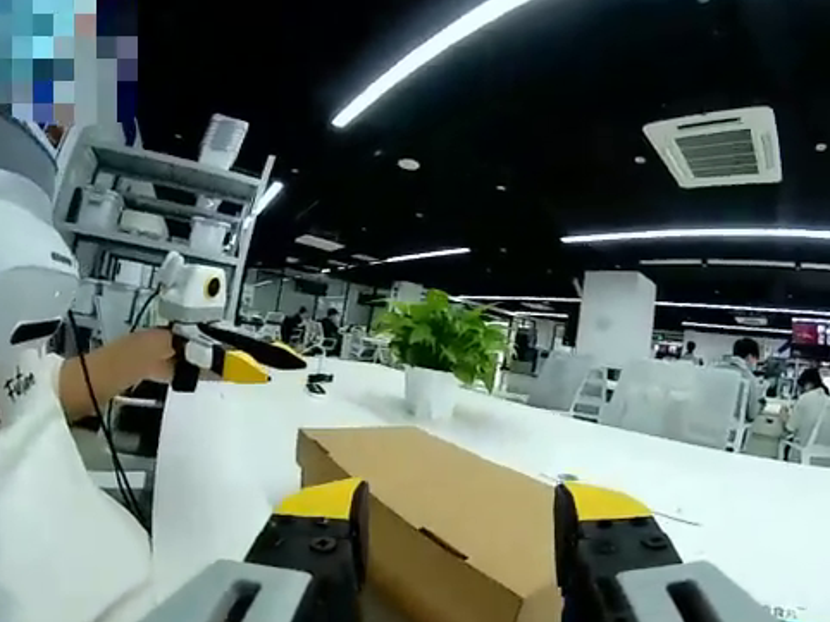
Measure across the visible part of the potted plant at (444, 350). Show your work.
Real size ≈ 25.7 cm
Endpoints: (406, 366), (499, 328)
Apparent size = √((499 - 406)² + (366 - 328)²) = 100 px
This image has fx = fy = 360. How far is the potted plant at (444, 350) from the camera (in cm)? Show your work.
Depth = focal length · real size / apparent size = 360 · 25.7 / 100 = 92.5 cm
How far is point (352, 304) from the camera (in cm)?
542.0
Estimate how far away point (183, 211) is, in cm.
244.8
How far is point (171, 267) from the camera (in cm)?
31.0
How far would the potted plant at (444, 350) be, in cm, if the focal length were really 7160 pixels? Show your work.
Depth = focal length · real size / apparent size = 7160 · 25.7 / 100 = 1840.1 cm
